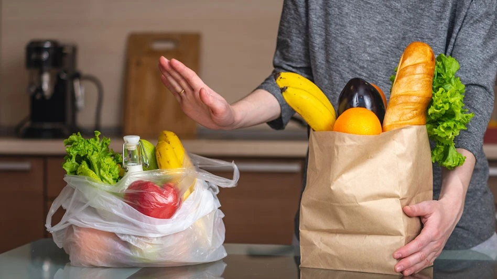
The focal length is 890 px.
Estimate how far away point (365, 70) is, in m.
2.051
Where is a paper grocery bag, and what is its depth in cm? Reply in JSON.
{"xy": [363, 198], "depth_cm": 146.7}
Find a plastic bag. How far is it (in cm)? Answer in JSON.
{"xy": [138, 232], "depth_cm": 150.8}
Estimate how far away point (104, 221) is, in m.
1.523
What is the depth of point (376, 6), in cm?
201.8
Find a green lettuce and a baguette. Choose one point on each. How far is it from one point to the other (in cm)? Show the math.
Green lettuce: at (447, 112), depth ~ 151.9 cm
Baguette: at (410, 88), depth ~ 151.3 cm
Offset across the image ~ 7.7 cm
Depth offset = 151.9 - 151.3 = 0.6 cm
Straight-line distance = sqrt(offset across the image**2 + depth offset**2) = sqrt(7.7**2 + 0.6**2) = 7.7 cm
